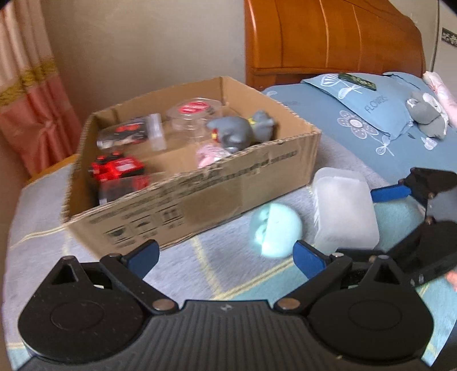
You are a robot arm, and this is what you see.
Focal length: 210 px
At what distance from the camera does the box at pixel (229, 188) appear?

The box at pixel (229, 188) sits about 0.186 m away.

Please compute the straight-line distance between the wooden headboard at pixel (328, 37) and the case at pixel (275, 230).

0.954 m or so.

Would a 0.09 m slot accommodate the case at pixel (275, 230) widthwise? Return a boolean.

True

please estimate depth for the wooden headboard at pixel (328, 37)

It's roughly 0.670 m from the lens.

